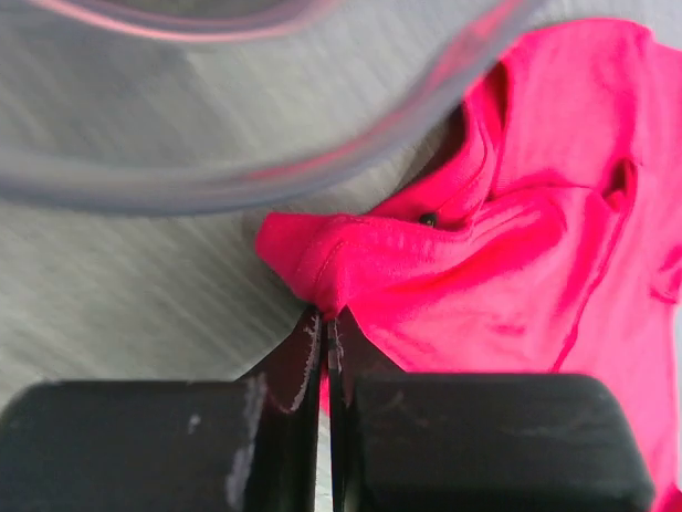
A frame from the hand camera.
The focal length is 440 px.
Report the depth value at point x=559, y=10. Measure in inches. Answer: Looks like 8.1 inches.
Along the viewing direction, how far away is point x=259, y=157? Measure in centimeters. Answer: I'd estimate 13.2 centimeters.
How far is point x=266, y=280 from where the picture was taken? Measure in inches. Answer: It's 5.5 inches away.
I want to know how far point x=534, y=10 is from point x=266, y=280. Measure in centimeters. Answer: That's roughly 17.1 centimeters.
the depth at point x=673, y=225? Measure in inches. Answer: 12.2 inches.
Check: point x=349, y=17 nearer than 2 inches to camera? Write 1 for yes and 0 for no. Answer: 0
